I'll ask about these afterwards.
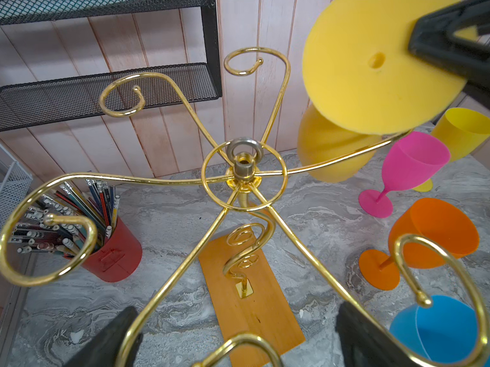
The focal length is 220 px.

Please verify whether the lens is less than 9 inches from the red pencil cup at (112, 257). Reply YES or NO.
NO.
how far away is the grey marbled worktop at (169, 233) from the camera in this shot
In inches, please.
18.3 inches.
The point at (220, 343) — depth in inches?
13.8 inches.
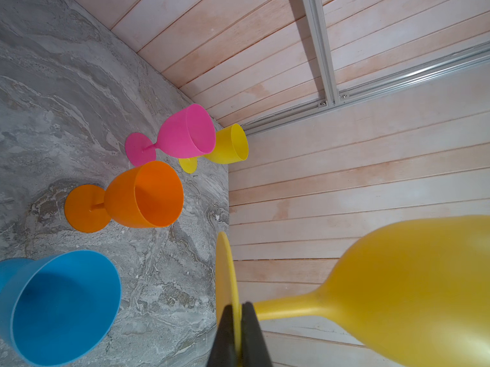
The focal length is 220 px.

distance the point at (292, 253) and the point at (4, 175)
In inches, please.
26.1 inches.
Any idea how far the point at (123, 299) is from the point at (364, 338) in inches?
16.1 inches.
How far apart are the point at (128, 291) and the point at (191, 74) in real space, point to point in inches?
20.4 inches.
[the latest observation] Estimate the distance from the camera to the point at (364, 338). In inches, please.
4.1 inches.
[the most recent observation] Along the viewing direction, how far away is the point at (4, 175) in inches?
10.6 inches.
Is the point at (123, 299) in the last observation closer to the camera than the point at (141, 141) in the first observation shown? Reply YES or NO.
YES.
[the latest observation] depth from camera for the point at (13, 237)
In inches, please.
10.4 inches.
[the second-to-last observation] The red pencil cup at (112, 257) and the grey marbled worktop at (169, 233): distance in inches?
5.0 inches.
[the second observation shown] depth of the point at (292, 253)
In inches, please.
27.3 inches.
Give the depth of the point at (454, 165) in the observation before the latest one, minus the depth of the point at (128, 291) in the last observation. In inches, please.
8.9 inches.
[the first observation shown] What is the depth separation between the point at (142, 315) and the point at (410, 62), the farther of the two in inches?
0.8 inches.
